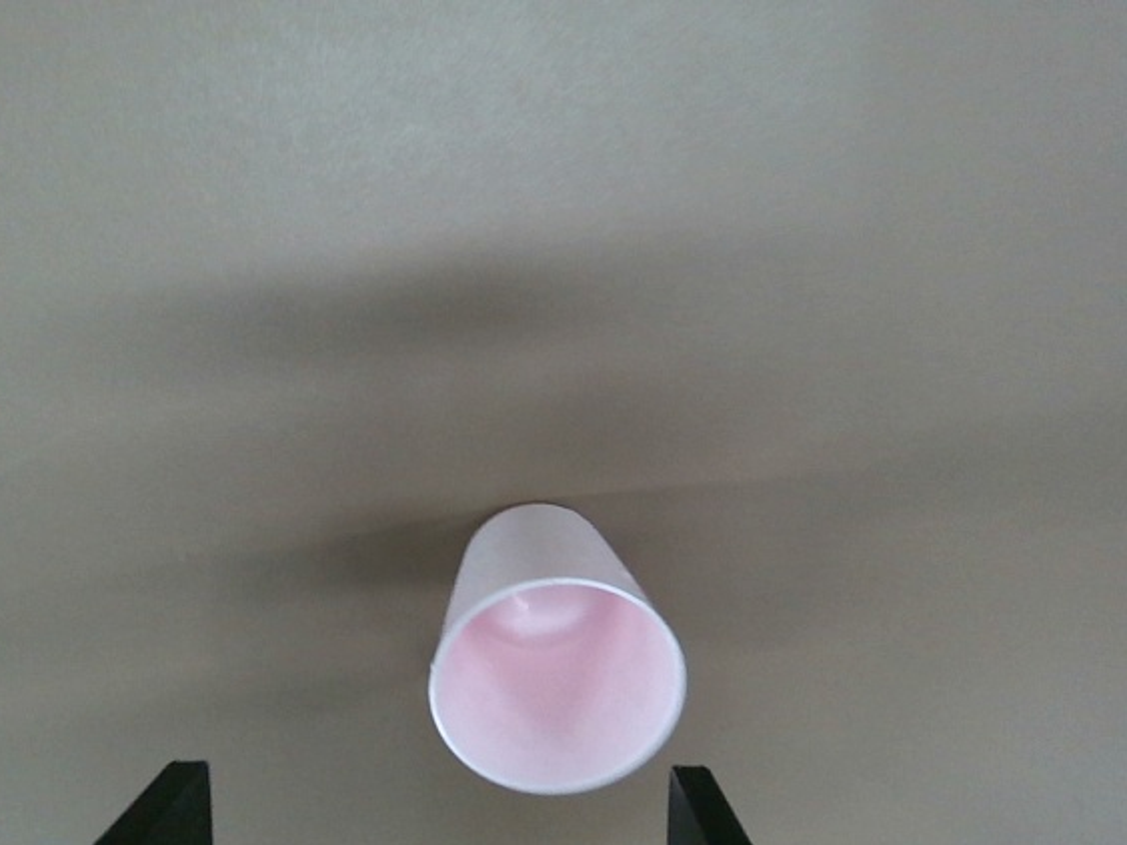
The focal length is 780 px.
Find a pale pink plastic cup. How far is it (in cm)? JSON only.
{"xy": [559, 669], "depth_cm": 30.0}
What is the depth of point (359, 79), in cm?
24.5
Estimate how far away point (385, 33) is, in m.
0.24
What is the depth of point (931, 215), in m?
0.27
